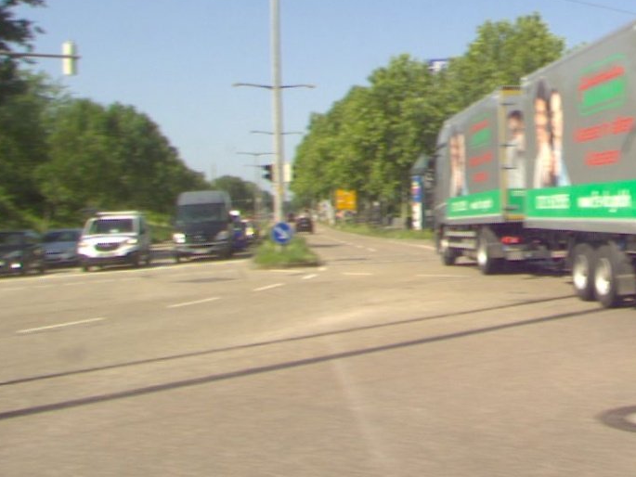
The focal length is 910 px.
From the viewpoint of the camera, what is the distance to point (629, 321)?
36.0 ft

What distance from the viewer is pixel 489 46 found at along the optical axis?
224ft

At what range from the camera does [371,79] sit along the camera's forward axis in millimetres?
67377

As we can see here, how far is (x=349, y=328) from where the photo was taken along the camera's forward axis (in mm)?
11696

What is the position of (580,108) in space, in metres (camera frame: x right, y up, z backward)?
(3.81, 1.85, -12.86)

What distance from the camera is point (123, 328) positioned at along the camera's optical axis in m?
12.9

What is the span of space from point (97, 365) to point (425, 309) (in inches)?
205

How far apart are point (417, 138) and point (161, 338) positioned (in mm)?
52874

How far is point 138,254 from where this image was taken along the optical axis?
3217cm

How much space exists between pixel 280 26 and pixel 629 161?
1756 centimetres

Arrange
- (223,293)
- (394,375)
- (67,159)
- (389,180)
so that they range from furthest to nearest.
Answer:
(389,180)
(67,159)
(223,293)
(394,375)

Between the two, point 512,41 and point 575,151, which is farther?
point 512,41

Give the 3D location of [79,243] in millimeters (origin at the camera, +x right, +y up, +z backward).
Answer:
(-8938, -173, -38634)

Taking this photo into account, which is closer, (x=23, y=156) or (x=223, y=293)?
(x=223, y=293)

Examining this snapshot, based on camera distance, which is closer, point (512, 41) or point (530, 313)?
point (530, 313)

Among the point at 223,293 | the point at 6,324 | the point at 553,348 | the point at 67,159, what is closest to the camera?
the point at 553,348

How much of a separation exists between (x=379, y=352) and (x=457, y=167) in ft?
44.8

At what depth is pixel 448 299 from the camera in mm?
14845

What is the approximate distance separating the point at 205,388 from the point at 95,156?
2242 inches

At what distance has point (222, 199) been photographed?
36358 millimetres

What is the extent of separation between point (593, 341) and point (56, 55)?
19753mm

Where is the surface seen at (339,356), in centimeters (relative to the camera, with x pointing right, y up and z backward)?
(25, -116, -949)

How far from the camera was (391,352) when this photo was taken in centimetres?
957
